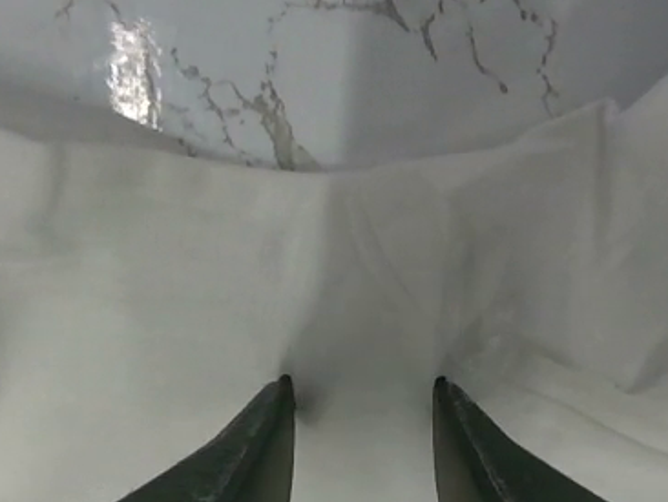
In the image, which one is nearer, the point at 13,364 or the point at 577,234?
the point at 577,234

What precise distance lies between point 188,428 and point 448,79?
9.2cm

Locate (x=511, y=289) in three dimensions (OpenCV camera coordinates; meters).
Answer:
(0.035, 0.008, 0.138)

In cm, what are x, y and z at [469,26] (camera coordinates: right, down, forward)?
(2.3, -3.7, 12.1)

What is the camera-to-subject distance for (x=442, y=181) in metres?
0.132

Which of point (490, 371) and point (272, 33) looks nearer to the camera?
point (272, 33)

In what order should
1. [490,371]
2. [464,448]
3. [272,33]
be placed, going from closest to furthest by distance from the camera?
1. [464,448]
2. [272,33]
3. [490,371]

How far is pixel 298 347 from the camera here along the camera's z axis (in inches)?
5.80

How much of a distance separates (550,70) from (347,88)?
35 mm

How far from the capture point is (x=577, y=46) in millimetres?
121

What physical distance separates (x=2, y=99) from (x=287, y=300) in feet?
0.207

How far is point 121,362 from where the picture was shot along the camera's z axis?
0.498ft

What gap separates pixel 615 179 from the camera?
0.128 m

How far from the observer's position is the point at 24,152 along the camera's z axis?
0.444ft

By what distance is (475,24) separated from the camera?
12.1 centimetres

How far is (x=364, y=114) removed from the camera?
12.8 cm

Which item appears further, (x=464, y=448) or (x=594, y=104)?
(x=594, y=104)

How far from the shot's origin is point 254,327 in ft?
0.480

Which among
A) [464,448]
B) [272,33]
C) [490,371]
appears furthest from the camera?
[490,371]

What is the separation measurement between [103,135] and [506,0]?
0.245 ft

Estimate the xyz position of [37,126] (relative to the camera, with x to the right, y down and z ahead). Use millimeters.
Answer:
(-54, -22, 134)

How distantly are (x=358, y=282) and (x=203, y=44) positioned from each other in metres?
0.052

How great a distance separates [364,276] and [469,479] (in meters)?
0.054
